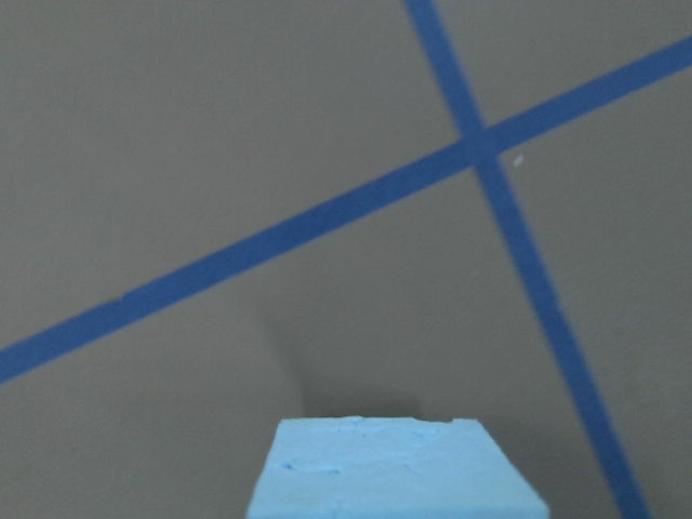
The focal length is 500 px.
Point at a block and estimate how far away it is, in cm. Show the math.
Location: (351, 467)
Opposite edges: (264, 467), (514, 467)
Size in pixels = 514 - 264 = 250 px
Real size ≈ 5.8 cm
Distance = focal length × real size / size in pixels = 500 × 5.8 / 250 = 11.6 cm
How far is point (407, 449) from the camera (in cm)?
12.6
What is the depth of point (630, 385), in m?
0.173
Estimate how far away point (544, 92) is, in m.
0.171
